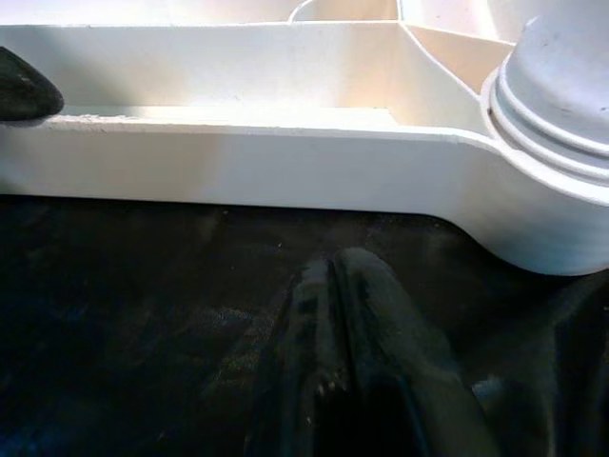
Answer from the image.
The spot at pixel (317, 200) is at a depth of 6.4 in.
Of the spot at pixel (170, 206) and the spot at pixel (589, 208), nearest the camera position is the spot at pixel (589, 208).
The straight-line distance between the spot at pixel (158, 240) and the spot at pixel (589, 208) is 6.2 in.
From the look of it, the spot at pixel (110, 267) is 6.3 in from the camera.
From the viewpoint of this photo, the spot at pixel (158, 240) is 6.6 in away.
